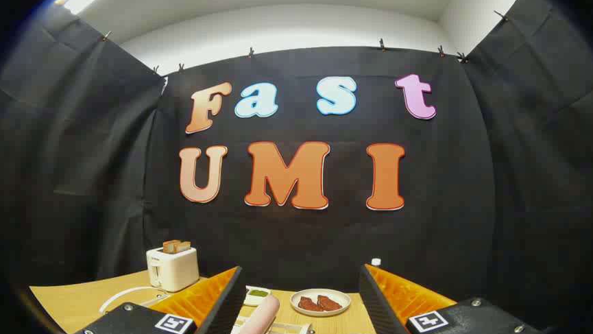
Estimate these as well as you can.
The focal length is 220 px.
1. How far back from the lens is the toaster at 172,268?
57.1 centimetres
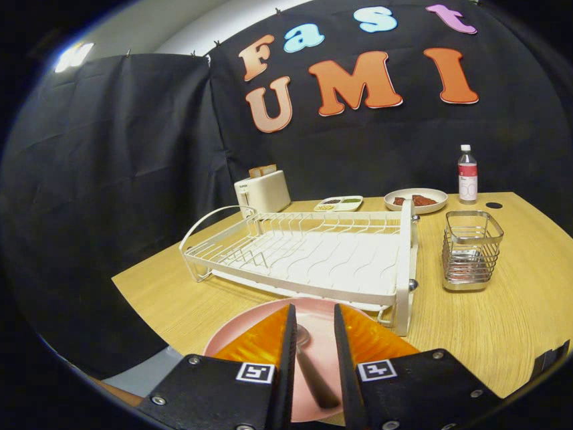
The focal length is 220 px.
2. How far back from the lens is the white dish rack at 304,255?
42.2 centimetres
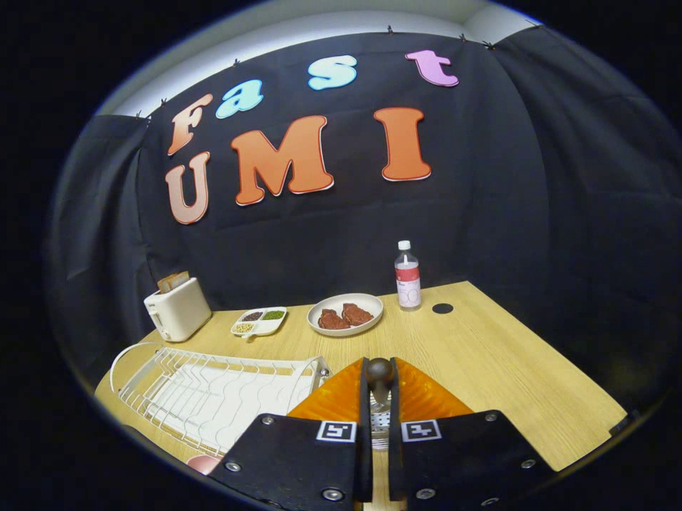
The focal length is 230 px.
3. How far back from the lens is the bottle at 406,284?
52.6 centimetres
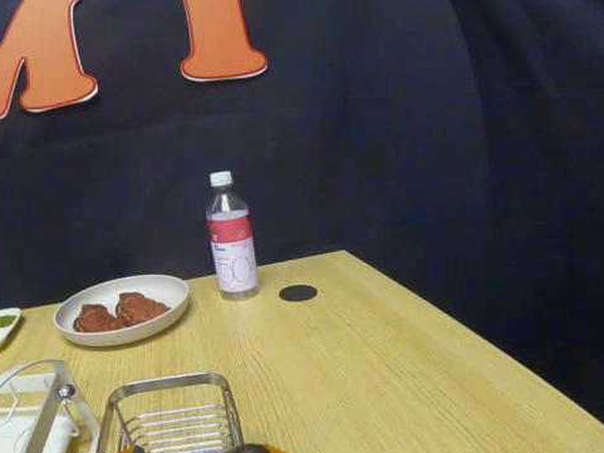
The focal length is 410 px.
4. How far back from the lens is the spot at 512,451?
21.5 centimetres
